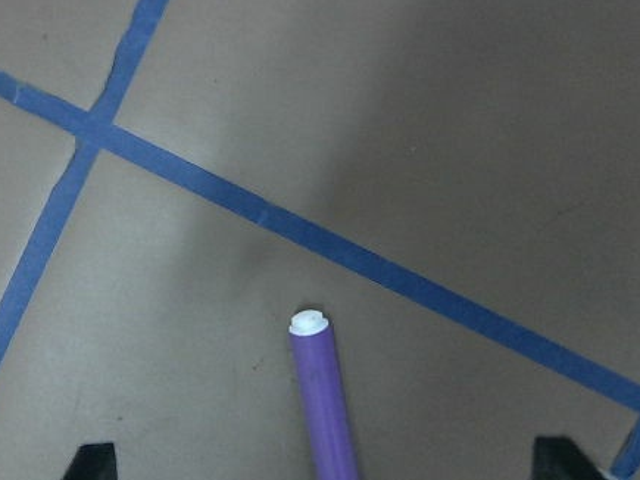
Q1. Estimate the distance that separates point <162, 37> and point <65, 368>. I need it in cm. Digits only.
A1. 13.2

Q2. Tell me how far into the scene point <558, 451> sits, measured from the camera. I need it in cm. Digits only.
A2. 14.2

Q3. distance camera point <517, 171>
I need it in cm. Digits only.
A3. 25.8

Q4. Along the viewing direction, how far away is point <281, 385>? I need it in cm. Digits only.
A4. 26.8

